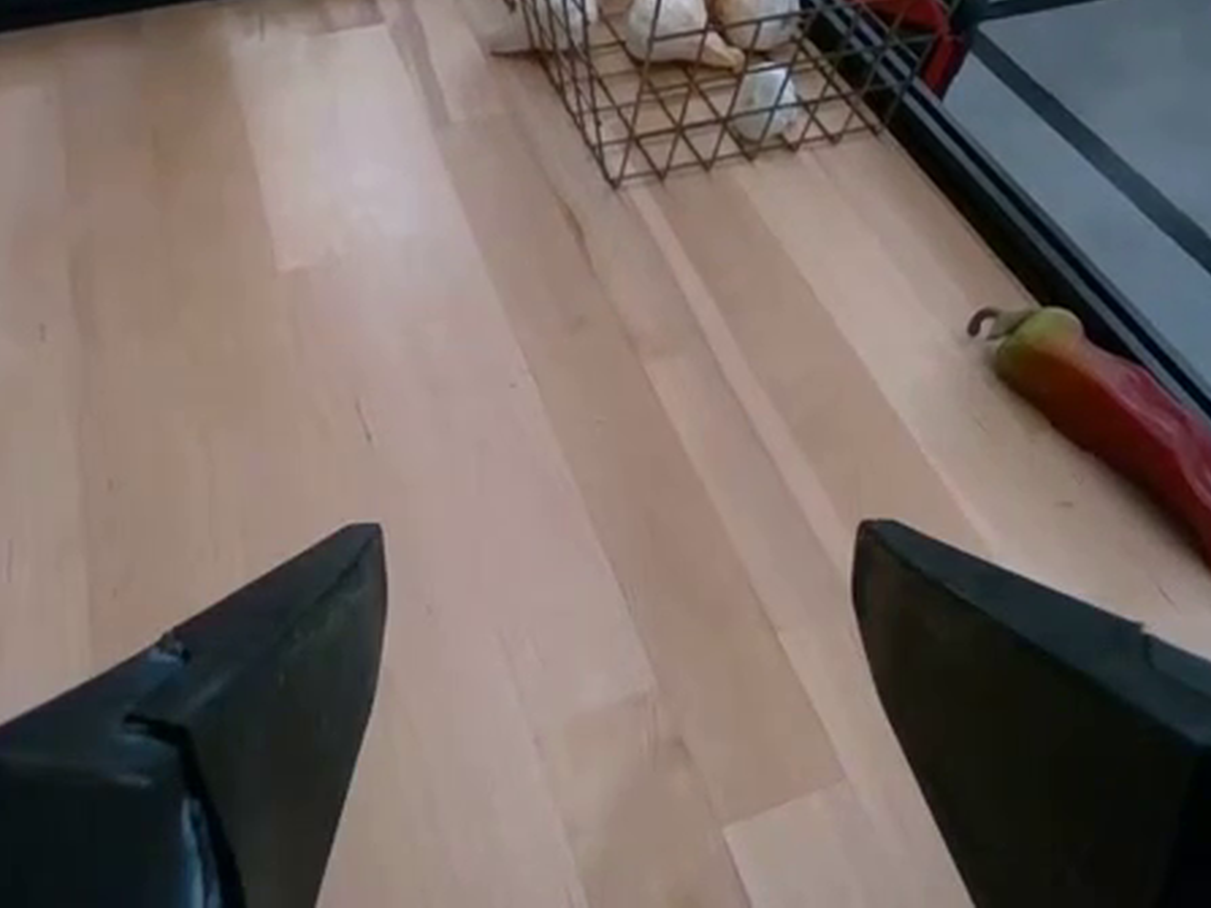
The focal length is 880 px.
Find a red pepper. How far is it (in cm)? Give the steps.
Position in the image: (1101, 397)
Opposite edges: (1105, 461), (1167, 393)
Size in pixels = sqrt((1167 - 1105)^2 + (461 - 393)^2) = 92 px
Real size: about 3.4 cm
Depth = focal length * real size / size in pixels = 880 * 3.4 / 92 = 32.5 cm
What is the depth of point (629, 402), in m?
0.37
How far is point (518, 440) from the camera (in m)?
0.36
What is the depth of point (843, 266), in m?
0.42
